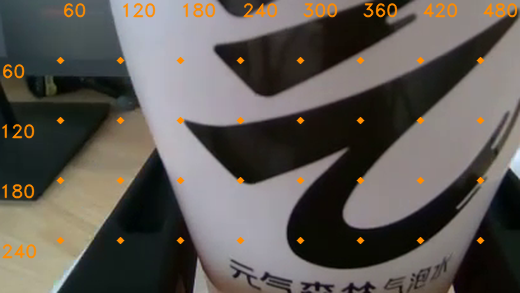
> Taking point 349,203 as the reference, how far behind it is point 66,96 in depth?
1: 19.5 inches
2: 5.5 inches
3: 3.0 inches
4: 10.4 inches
1: 19.5 inches
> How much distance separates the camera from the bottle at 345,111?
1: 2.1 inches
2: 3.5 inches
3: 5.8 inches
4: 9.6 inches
1: 2.1 inches
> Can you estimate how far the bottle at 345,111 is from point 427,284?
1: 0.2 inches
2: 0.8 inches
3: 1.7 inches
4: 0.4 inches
3: 1.7 inches
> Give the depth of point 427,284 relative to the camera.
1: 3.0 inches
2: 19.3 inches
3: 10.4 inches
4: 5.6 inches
1: 3.0 inches
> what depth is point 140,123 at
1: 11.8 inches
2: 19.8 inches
2: 19.8 inches
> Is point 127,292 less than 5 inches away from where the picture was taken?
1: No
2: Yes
2: Yes
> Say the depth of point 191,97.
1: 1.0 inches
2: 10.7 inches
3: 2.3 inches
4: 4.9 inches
3: 2.3 inches
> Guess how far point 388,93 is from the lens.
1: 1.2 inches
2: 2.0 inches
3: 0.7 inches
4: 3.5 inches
2: 2.0 inches
